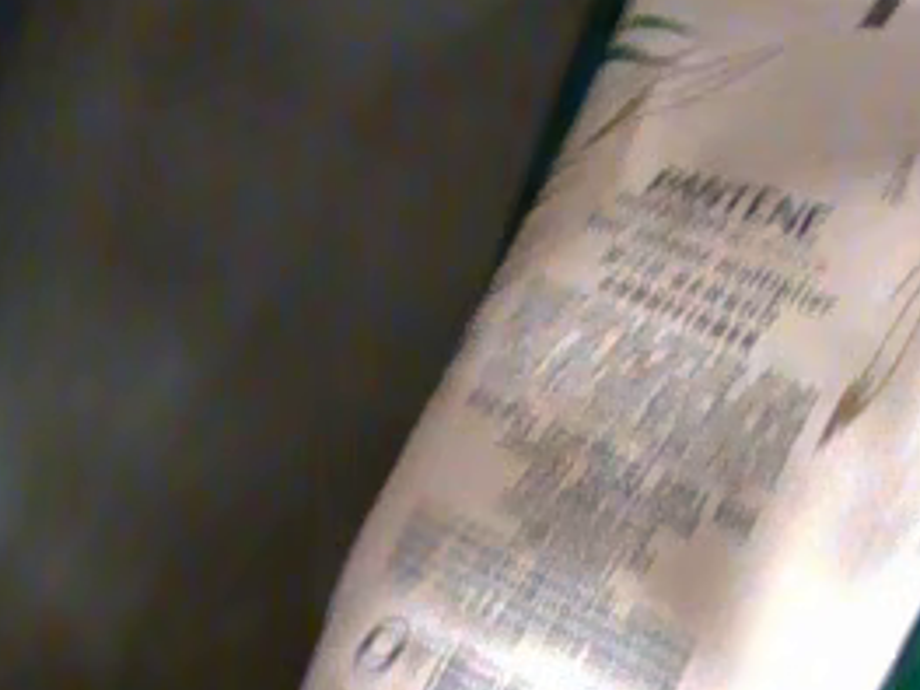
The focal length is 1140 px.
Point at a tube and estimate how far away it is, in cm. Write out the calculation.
Pixel: (886, 127)
Edge pixels: (452, 372), (900, 638)
Size in the image = √((900 − 452)² + (638 − 372)²) = 521 px
Real size ≈ 5.9 cm
Depth = focal length × real size / size in the image = 1140 × 5.9 / 521 = 12.9 cm
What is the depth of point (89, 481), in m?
0.18
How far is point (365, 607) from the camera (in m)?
0.14
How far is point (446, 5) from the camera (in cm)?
16.1
